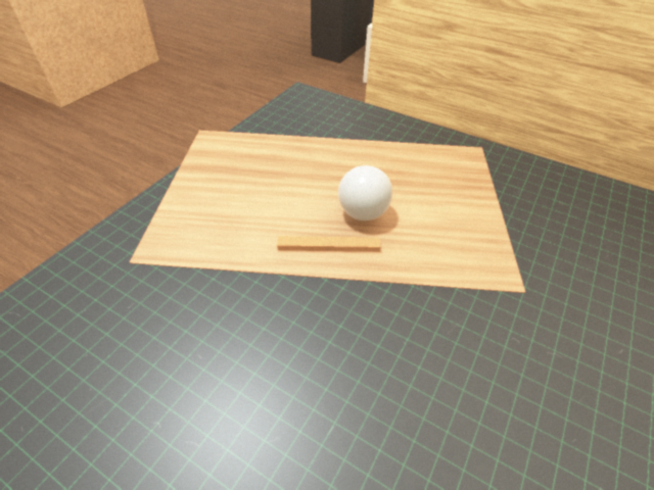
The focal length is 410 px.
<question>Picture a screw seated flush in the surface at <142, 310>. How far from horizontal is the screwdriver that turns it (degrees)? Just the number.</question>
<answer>90</answer>
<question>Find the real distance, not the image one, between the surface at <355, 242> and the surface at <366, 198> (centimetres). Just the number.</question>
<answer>4</answer>
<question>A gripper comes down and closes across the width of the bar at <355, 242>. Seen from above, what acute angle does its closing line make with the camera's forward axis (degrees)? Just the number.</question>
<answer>0</answer>
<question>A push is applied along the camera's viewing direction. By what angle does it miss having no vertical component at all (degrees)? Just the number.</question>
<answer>47</answer>
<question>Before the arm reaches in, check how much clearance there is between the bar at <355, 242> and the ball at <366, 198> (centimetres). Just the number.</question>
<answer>2</answer>
